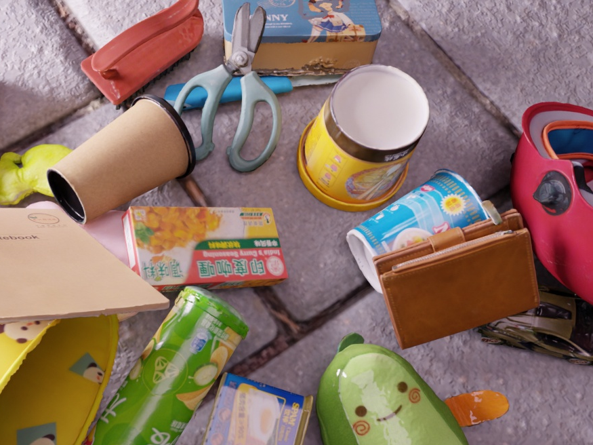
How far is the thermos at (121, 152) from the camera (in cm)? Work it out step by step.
Opposite edges: (66, 214), (182, 120)
Physical span across the view ≈ 14.6 cm
Span in pixels = √((182 − 66)² + (214 − 120)²) = 149 px
Focal length ≈ 620 px
Depth = focal length × physical span / span in pixels = 620 × 14.6 / 149 = 60.8 cm
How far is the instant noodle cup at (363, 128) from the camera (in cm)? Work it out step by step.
Opposite edges: (408, 74), (322, 203)
Physical span across the view ≈ 15.5 cm
Span in pixels = √((408 − 322)² + (203 − 74)²) = 155 px
Depth = focal length × physical span / span in pixels = 620 × 15.5 / 155 = 62.0 cm
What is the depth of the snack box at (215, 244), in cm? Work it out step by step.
Opposite edges: (127, 250), (282, 251)
Physical span across the view ≈ 14.9 cm
Span in pixels = √((282 − 127)² + (251 − 250)²) = 155 px
Depth = focal length × physical span / span in pixels = 620 × 14.9 / 155 = 59.6 cm
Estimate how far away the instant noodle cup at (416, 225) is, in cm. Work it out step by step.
Opposite edges: (359, 268), (472, 188)
Physical span across the view ≈ 13.6 cm
Span in pixels = √((472 − 359)² + (268 − 188)²) = 138 px
Depth = focal length × physical span / span in pixels = 620 × 13.6 / 138 = 61.1 cm
